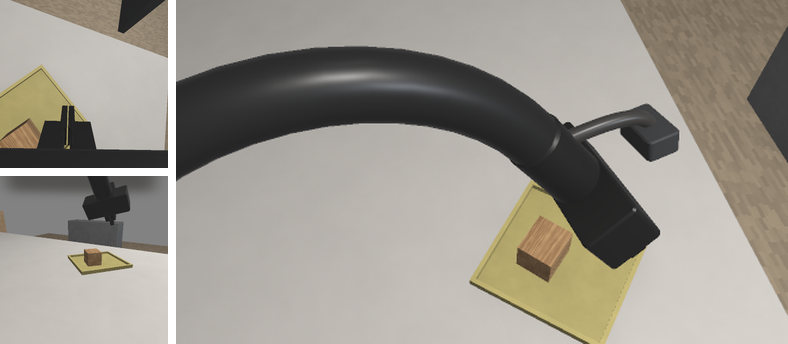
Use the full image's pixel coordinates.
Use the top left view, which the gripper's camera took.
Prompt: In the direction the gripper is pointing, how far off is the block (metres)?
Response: 0.035 m

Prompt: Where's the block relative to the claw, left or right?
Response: Left

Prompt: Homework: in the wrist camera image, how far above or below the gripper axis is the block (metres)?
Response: Down by 0.076 m

